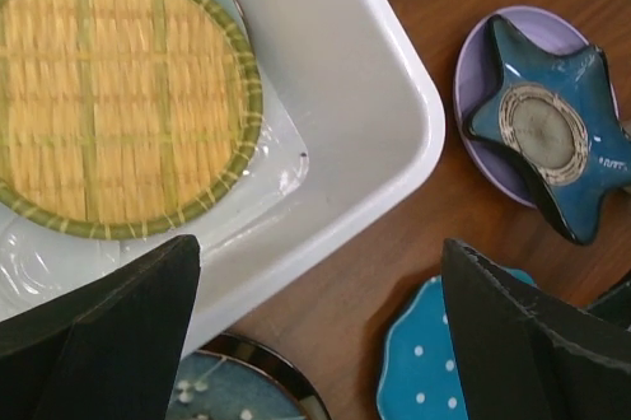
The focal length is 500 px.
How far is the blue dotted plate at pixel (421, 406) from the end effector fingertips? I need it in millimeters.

312

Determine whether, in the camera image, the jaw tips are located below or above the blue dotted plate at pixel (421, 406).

above

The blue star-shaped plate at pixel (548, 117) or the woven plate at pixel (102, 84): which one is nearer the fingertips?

woven plate

